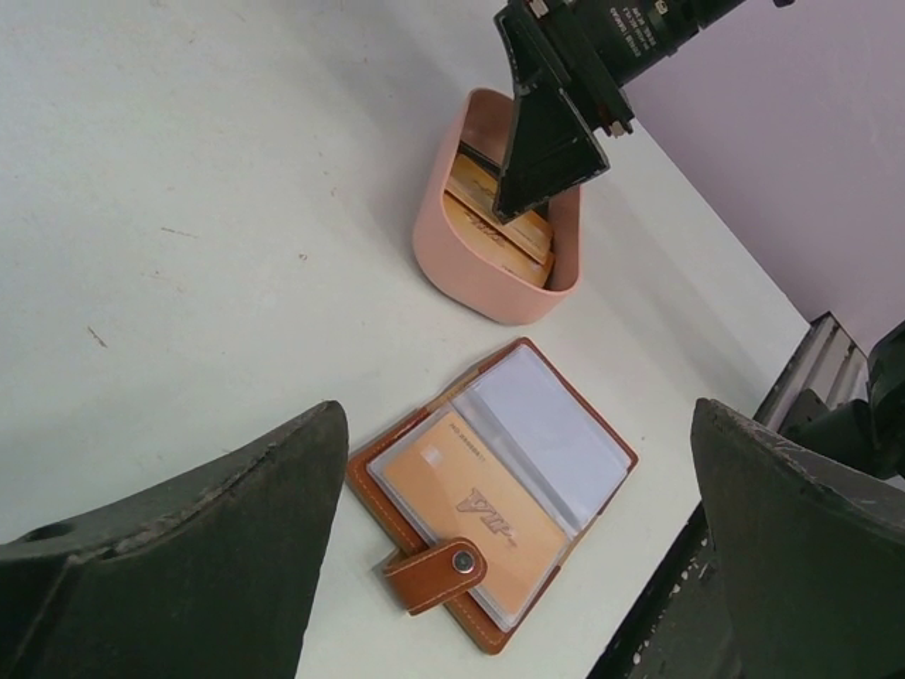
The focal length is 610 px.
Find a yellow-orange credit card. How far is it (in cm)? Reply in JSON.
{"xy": [448, 477], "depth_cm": 28.1}
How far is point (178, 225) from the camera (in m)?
0.28
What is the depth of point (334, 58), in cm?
42.6
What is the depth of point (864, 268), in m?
0.70
